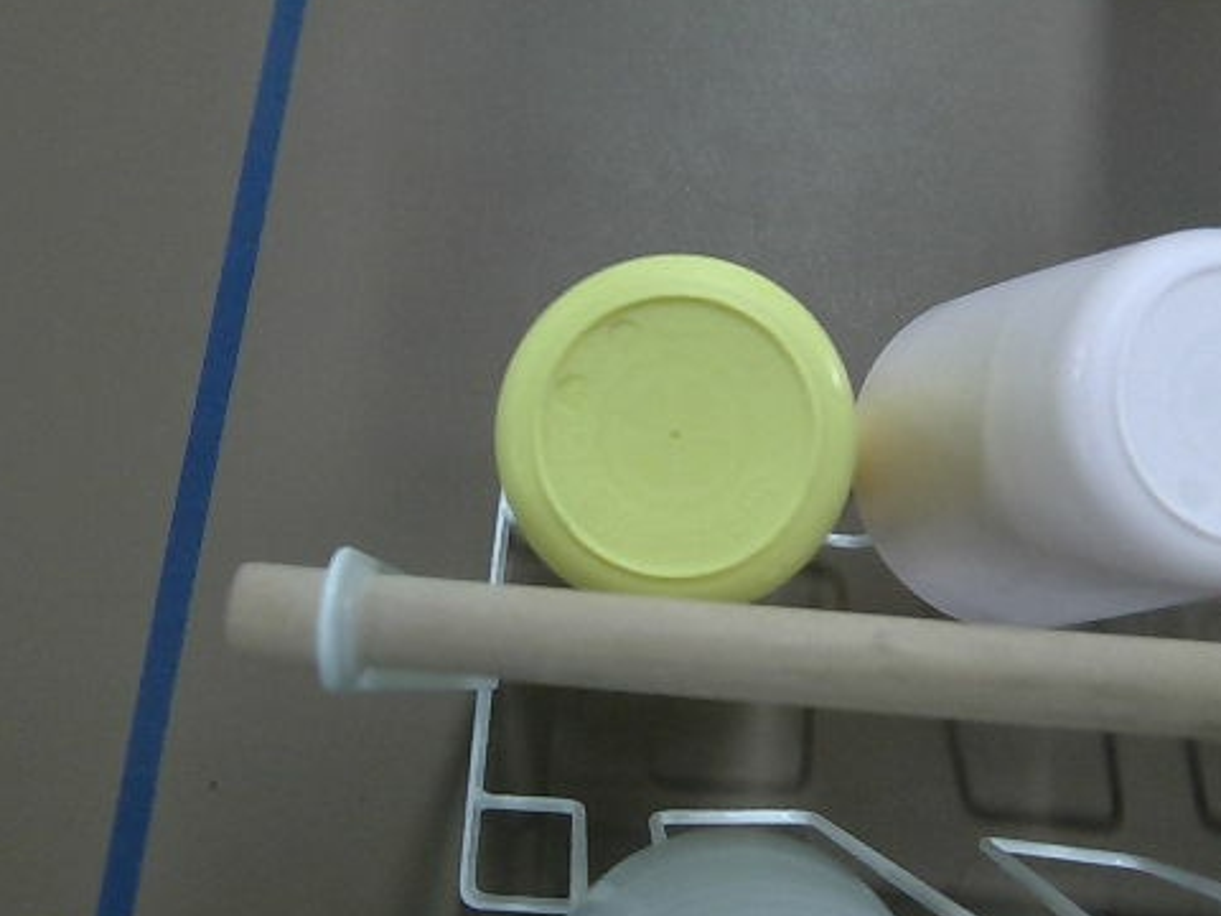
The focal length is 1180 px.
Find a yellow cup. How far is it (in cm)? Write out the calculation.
Position in the image: (677, 405)
Edge pixels: (500, 411), (852, 439)
Apparent span = √((852 − 500)² + (439 − 411)²) = 353 px
True span ≈ 5.5 cm
Depth = focal length × true span / apparent span = 1180 × 5.5 / 353 = 18.4 cm
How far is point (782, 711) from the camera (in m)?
0.331
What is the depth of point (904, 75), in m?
0.366
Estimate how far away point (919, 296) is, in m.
0.354
